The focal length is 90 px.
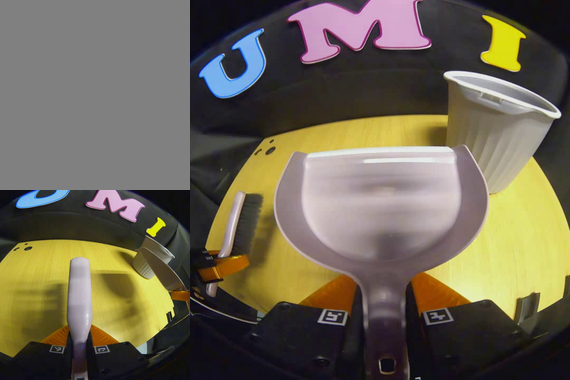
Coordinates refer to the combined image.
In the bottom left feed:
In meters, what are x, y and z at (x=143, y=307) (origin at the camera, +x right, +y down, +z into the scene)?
(0.224, 0.111, 0.326)

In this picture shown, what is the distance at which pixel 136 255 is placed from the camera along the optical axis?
18.55 inches

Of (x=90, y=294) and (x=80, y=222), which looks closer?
(x=90, y=294)

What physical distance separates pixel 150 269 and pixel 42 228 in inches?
28.20

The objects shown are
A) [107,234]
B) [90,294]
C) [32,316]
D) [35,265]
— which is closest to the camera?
[90,294]

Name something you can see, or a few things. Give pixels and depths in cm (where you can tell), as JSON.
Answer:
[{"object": "yellow desktop", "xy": [22, 295], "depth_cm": 20.2}, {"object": "ribbed white garbage bin", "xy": [145, 268], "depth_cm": 42.5}, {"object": "dustpan", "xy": [162, 271]}, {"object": "broom", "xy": [79, 295], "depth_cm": 11.0}]

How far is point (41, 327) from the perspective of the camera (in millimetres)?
170

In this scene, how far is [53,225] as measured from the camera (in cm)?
35.3

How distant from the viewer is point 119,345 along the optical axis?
0.068 m

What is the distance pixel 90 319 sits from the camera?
0.103 metres

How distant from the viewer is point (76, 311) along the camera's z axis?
10.0cm

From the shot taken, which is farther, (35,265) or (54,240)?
(54,240)

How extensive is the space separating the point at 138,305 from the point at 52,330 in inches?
13.32

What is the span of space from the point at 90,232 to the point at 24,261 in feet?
1.550

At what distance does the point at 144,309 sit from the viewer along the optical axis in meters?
0.320

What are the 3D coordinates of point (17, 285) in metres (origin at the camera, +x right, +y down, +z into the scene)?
(-0.279, 0.002, 0.212)

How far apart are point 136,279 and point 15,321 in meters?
0.569

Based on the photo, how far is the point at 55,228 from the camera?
386mm
